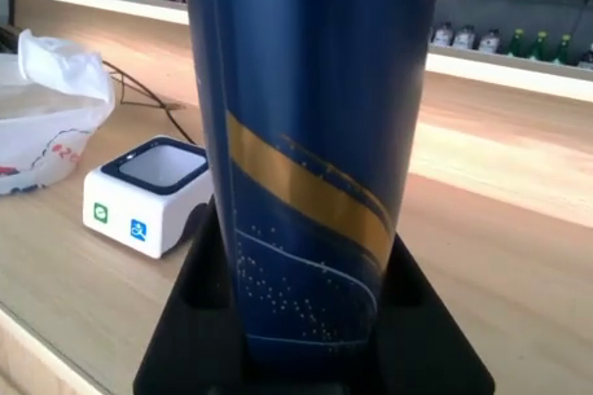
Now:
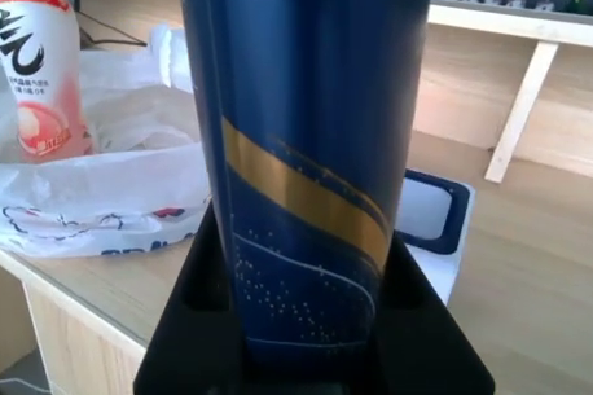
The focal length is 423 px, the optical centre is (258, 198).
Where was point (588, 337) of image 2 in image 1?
hidden
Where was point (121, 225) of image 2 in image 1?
out of view
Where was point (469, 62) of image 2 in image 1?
hidden
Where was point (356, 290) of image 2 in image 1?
on the gripper
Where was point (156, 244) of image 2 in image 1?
out of view
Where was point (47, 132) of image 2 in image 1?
out of view
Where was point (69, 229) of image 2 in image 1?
out of view
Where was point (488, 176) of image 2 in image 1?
hidden
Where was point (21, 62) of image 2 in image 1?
out of view
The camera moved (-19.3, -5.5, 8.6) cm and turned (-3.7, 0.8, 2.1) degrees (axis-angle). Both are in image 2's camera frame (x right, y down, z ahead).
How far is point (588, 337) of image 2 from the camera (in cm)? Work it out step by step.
Same point in image 1: hidden, so can't triangulate
Estimated depth ≈ 26.7 cm
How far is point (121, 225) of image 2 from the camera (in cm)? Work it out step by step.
Same point in image 1: out of view, so can't triangulate
Estimated depth ≈ 30.2 cm
